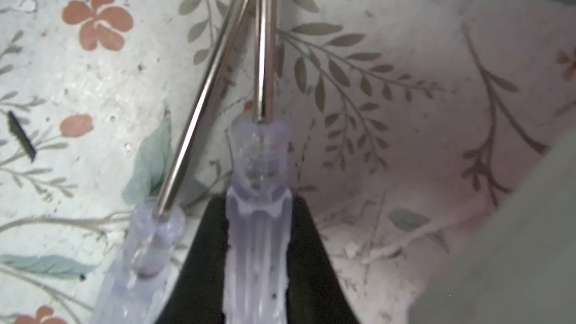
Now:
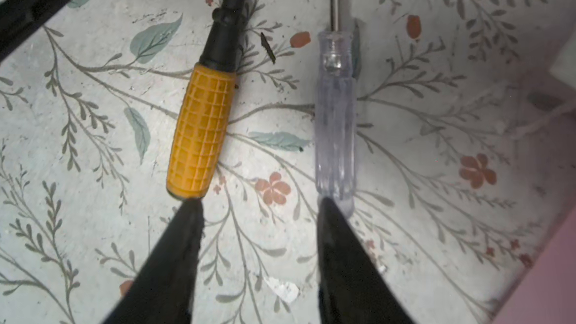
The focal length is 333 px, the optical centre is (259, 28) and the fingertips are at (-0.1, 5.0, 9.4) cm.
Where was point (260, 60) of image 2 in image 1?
[9, 153]
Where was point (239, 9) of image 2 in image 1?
out of view
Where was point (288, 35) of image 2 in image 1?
[57, 117]
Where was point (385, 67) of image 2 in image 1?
[208, 171]
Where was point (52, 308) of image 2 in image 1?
out of view
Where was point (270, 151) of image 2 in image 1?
[36, 279]
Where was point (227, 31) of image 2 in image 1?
out of view
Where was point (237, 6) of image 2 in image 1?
out of view
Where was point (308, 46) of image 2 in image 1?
[91, 136]
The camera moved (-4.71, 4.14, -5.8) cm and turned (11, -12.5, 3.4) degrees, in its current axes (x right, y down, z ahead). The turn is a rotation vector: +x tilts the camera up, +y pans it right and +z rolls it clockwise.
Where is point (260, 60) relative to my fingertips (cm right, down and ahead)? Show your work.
Same point in image 1: (9, 153)
Lens distortion: small
With the camera's turn undone = (9, 153) rotated by (-11, 12.5, -3.4) degrees = (100, 223)
Shift in y = 223 - 60 = 163 px
Pixels from centre = 223 - 28 = 195 px
Depth = (focal length * move down - pixels from centre * move ahead) / shift = (333 * 4.14 - 195 * (-5.8)) / 163 = (1378.62 - (-1131)) / 163 = 2509.62 / 163 = 15.4 cm
Right of the camera = (x - centre x) * depth / focal length = (260 - 259) * 15.4 / 333 = 0.0 cm
Down from the camera = (y - centre y) * depth / focal length = (60 - 28) * 15.4 / 333 = 1.5 cm
Offset = (right, down, depth) - fingertips = (0.0, 1.5, 15.4) - (-0.1, 5.0, 9.4) = (0.1, -3.5, 6.0) cm
Between the fingers? no
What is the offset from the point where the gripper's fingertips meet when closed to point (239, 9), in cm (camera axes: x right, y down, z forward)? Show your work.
Same point in image 1: out of view, so can't triangulate
Estimated depth ~ 14.7 cm
Right of the camera = (x - centre x) * depth / focal length = (239 - 259) * 14.7 / 333 = -0.9 cm
Down from the camera = (y - centre y) * depth / focal length = (9 - 28) * 14.7 / 333 = -0.8 cm
Offset = (right, down, depth) - fingertips = (-0.9, -0.8, 14.7) - (-0.1, 5.0, 9.4) = (-0.8, -5.8, 5.3) cm
Between the fingers? no
